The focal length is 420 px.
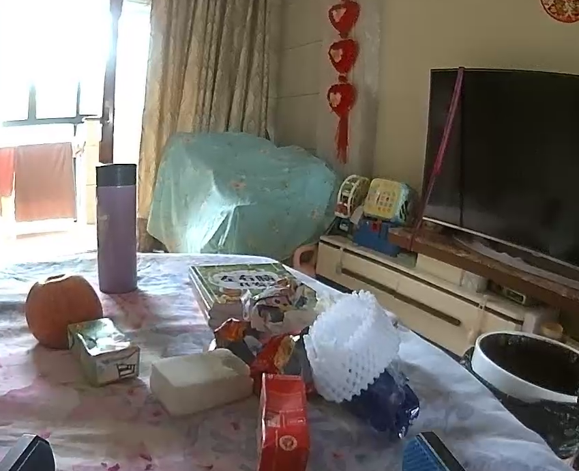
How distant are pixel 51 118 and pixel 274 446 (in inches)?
156.97

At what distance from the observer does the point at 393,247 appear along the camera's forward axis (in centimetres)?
188.3

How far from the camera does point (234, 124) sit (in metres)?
2.922

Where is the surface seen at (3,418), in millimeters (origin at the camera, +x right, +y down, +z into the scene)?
(-254, 155, 289)

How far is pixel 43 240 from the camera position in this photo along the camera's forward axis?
2.908m

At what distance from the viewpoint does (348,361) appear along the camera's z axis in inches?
12.76

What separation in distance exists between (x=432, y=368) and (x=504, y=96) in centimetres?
145.1

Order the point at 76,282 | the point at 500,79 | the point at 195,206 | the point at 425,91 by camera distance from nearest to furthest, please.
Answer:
the point at 76,282
the point at 500,79
the point at 425,91
the point at 195,206

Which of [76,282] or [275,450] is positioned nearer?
[275,450]

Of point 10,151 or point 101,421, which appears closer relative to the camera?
point 101,421

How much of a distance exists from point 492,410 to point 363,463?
0.602 ft

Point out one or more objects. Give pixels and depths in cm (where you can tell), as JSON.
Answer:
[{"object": "purple flask", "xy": [116, 228], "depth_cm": 62.4}, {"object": "black liner", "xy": [535, 375]}, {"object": "blue wrapper", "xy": [388, 405], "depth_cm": 32.6}, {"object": "TV", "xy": [558, 177], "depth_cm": 134.5}, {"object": "red carton", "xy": [282, 443], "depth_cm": 25.3}, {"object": "book", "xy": [245, 286]}]

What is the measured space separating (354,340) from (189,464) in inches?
6.34

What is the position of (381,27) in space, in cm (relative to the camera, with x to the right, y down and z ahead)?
(55.3, -120.8, 220.4)

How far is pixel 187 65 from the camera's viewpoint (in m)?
2.612

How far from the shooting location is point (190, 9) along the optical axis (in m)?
2.513

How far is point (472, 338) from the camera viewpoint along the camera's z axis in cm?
144.3

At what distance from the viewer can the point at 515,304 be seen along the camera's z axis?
1.403 m
